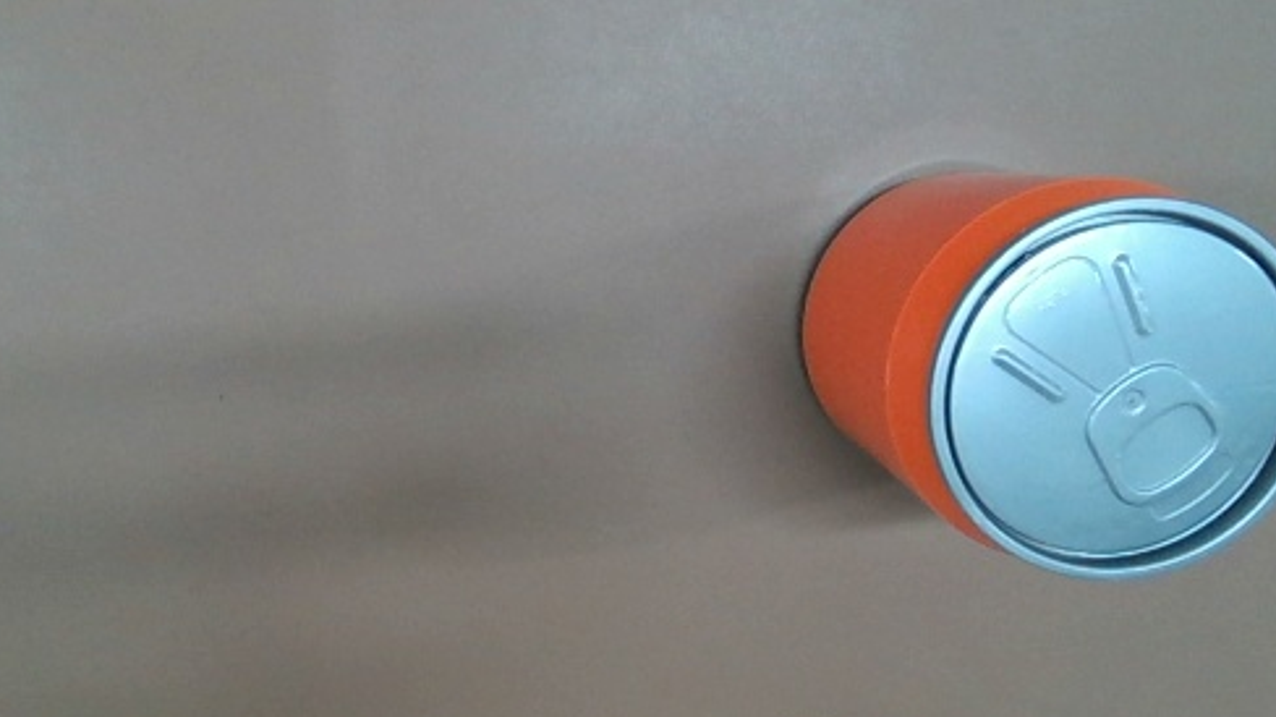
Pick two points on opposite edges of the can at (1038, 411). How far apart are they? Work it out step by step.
Physical size ≈ 16.5 cm
Edge pixels: (983, 542), (1138, 181)
Size in the image = sqrt((1138 - 983)^2 + (542 - 181)^2) = 393 px
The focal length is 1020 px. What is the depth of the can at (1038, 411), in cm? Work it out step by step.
Depth = focal length * physical size / size in the image = 1020 * 16.5 / 393 = 42.8 cm
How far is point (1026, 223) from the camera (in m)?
0.42
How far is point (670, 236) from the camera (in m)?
0.61
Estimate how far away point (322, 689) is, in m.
0.68
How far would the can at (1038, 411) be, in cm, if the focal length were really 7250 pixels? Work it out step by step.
Depth = focal length * physical size / size in the image = 7250 * 16.5 / 393 = 304.4 cm
